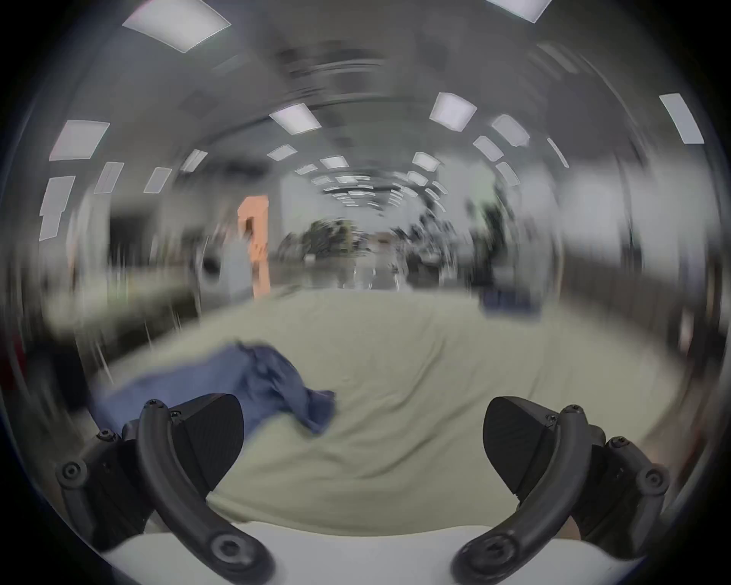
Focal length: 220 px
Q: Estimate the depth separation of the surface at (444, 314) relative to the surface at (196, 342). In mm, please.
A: 453 millimeters.
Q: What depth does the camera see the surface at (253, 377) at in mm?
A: About 371 millimeters from the camera.
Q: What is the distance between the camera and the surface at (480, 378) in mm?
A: Somewhere near 472 millimeters.
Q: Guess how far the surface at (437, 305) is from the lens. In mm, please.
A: It's roughly 1036 millimeters from the lens.
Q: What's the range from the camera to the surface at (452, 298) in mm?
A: Close to 1185 millimeters.
